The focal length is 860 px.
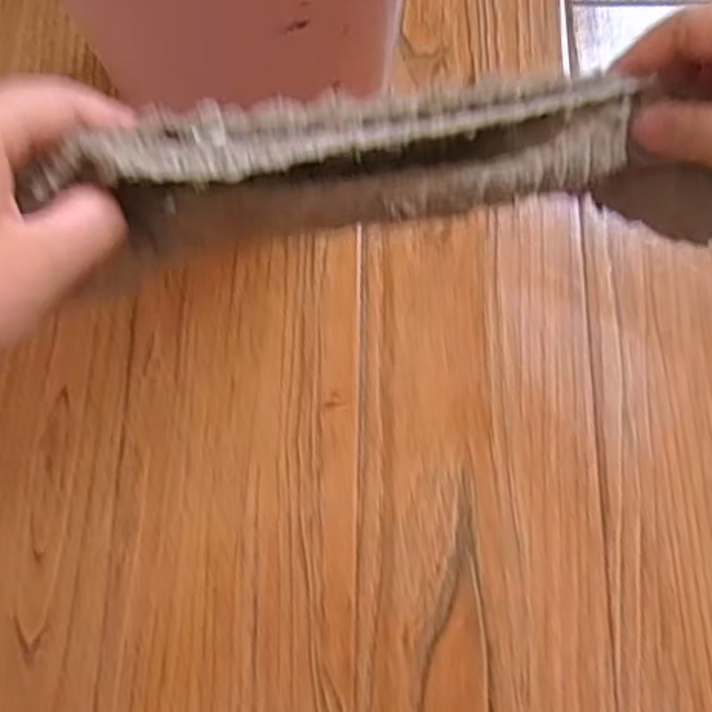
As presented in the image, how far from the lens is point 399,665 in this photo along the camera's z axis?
0.507m

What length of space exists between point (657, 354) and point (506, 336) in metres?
0.099

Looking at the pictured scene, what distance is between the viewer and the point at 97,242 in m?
0.270

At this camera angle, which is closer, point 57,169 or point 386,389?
point 57,169

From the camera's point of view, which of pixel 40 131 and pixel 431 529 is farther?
pixel 431 529

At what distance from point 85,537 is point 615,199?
375 millimetres

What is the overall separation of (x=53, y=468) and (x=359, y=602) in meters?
0.211

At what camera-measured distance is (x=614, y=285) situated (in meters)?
0.581

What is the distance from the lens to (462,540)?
52.8cm

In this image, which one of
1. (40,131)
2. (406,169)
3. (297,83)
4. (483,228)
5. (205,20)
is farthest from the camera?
(483,228)

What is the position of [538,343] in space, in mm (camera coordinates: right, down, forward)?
(121, -8, 568)

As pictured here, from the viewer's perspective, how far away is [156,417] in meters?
0.557

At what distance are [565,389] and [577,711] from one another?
0.194m

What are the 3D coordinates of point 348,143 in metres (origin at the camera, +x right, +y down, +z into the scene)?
(-0.003, -0.070, 0.284)

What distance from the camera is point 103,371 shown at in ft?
1.865

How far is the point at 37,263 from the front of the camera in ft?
0.832

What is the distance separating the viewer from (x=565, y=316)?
57.4 centimetres

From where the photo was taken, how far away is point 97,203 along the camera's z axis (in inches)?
10.75

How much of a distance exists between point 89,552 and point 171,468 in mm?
70

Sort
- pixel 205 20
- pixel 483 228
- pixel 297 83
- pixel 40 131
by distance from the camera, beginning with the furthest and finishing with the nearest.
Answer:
pixel 483 228 → pixel 297 83 → pixel 205 20 → pixel 40 131

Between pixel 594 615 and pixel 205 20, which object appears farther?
pixel 594 615

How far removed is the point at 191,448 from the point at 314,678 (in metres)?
0.160

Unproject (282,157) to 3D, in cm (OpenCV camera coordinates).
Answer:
(-2.4, -6.5, 28.1)
